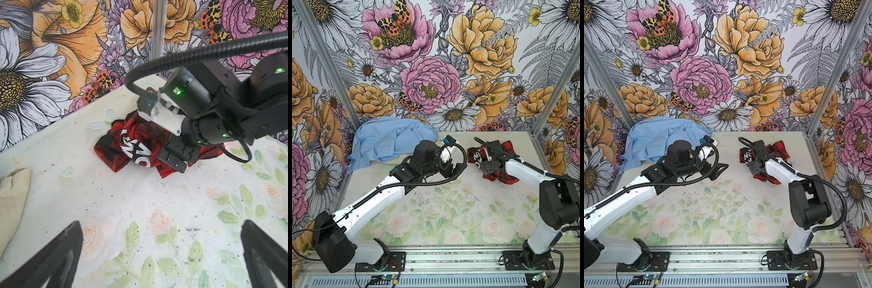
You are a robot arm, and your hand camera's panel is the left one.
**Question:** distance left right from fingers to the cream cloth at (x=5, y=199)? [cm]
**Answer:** Left: 32.2 cm

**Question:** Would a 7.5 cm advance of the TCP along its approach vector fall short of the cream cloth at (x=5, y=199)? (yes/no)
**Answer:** Yes

